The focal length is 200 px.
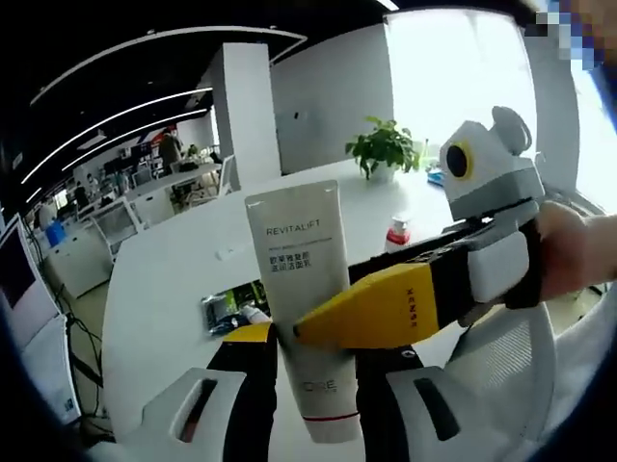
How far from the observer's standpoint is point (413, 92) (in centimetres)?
178.1

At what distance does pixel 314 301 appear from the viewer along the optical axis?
89 mm

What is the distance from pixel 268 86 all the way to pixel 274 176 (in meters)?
1.47

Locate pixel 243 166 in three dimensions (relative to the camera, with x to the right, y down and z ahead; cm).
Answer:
(-99.2, -93.2, 271.2)

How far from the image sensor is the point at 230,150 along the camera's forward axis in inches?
101.32

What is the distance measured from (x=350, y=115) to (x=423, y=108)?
1055 mm

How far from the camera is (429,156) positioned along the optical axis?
1412mm

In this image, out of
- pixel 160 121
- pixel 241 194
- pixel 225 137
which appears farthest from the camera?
pixel 160 121

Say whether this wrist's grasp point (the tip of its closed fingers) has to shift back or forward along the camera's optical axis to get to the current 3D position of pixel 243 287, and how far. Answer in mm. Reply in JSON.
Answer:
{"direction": "forward", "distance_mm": 312}

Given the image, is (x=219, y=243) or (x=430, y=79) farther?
(x=430, y=79)

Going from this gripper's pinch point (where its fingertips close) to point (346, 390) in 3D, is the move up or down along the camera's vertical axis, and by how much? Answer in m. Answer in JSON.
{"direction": "down", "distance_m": 0.043}

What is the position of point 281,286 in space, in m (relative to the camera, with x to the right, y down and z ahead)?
(-0.014, 0.025, 0.090)

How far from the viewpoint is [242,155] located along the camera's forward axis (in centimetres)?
263.7

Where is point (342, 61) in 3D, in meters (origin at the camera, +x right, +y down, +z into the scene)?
(0.429, -2.417, 2.131)

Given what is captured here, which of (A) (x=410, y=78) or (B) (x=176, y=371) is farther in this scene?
(A) (x=410, y=78)

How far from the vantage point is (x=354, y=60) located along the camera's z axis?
79.32 inches

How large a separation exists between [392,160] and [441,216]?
385 millimetres

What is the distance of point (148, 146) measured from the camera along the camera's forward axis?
3087 mm

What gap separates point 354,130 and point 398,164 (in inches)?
77.10

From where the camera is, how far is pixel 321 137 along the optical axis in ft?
9.86

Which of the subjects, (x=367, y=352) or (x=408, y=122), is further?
(x=408, y=122)

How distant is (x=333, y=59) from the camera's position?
220.6 centimetres

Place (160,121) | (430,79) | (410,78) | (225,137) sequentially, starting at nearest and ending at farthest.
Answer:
(430,79) < (410,78) < (225,137) < (160,121)

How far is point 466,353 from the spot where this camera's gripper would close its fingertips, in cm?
32.2

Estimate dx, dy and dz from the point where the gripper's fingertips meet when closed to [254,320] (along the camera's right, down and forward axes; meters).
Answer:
(-0.102, 0.110, 0.204)

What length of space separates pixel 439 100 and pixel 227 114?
269.0 centimetres

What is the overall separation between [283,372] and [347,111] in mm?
2983
